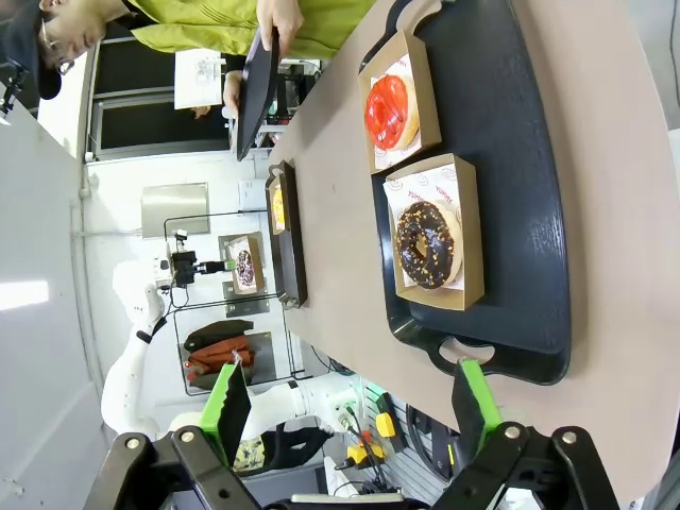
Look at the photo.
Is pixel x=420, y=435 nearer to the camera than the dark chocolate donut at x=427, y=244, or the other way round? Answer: The dark chocolate donut at x=427, y=244.
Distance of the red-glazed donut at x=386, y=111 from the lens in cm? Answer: Around 42.5 centimetres.
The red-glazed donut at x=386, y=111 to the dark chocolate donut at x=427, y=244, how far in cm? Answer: Around 16.9 centimetres.
